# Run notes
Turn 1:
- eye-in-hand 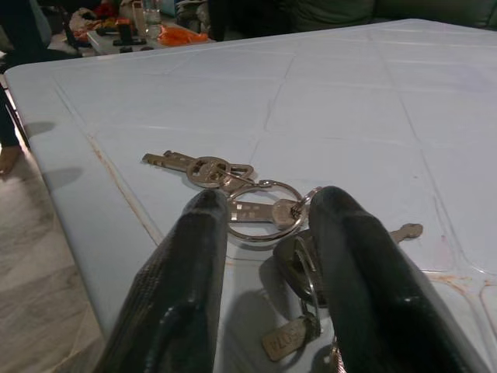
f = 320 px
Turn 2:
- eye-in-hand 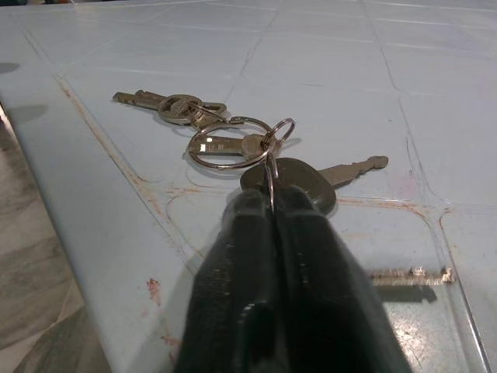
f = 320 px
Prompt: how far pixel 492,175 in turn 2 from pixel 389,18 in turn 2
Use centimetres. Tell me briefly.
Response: Around 31.9 centimeters.

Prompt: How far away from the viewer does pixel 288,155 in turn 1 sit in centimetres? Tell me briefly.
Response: 19.8 centimeters.

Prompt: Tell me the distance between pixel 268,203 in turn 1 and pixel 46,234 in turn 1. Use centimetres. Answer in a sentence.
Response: I get 116.7 centimeters.

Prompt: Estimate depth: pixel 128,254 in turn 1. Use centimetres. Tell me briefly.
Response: Looks like 13.8 centimeters.

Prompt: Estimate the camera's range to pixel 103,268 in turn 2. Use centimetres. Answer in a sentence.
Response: The camera is 10.3 centimeters from pixel 103,268 in turn 2.

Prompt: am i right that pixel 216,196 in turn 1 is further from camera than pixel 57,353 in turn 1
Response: No

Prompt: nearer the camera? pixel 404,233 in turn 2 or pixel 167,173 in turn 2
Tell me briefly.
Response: Closer: pixel 404,233 in turn 2

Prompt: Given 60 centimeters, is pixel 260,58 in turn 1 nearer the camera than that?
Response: Yes

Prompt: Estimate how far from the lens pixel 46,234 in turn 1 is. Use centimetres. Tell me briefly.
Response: Estimated at 107.8 centimeters.

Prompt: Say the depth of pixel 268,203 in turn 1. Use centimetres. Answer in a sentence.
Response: Pixel 268,203 in turn 1 sits about 16.5 centimeters away.

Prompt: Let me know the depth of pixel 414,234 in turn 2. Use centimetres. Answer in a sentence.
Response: That's 11.4 centimeters.

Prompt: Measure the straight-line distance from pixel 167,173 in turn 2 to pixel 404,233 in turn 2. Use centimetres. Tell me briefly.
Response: Around 9.8 centimeters, point to point.

